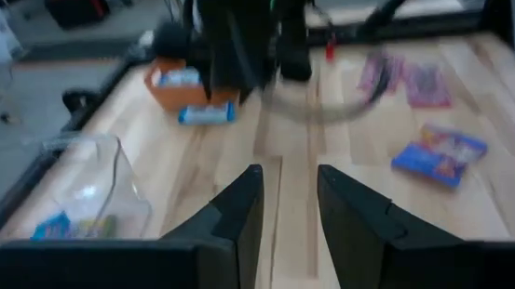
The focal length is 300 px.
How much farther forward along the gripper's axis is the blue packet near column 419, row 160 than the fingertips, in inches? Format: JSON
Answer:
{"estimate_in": 8.5}
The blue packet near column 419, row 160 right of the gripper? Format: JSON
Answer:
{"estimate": true}
